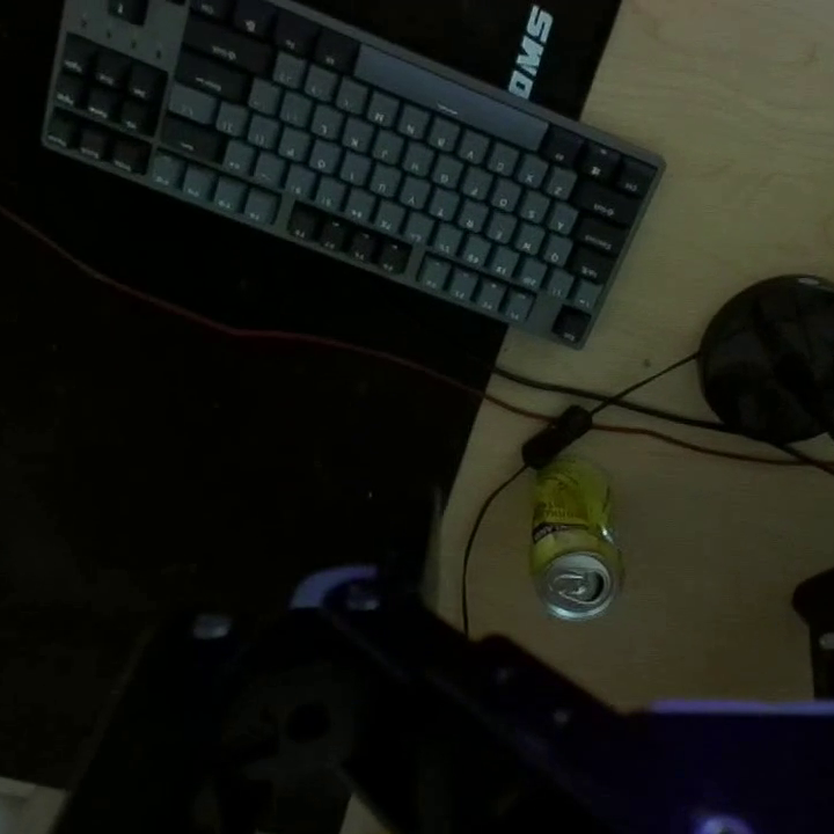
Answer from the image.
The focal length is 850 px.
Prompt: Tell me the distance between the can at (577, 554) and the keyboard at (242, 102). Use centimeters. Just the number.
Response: 33.7

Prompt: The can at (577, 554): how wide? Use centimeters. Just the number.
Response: 5.3

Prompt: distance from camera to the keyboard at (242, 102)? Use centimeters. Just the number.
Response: 50.0

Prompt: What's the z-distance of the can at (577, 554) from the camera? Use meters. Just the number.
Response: 0.530

